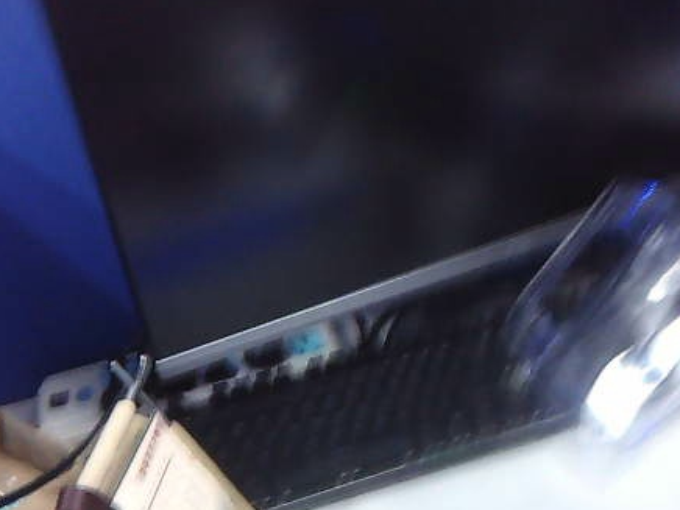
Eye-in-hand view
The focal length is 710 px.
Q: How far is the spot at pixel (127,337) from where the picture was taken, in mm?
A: about 722 millimeters
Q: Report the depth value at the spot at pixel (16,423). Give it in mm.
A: about 604 millimeters
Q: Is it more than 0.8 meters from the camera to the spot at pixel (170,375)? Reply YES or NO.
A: NO
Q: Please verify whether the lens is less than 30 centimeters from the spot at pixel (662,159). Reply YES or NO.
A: NO
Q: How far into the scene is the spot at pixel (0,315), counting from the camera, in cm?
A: about 66.9 centimeters
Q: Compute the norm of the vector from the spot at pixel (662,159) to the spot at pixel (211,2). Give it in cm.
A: about 42.2 centimeters
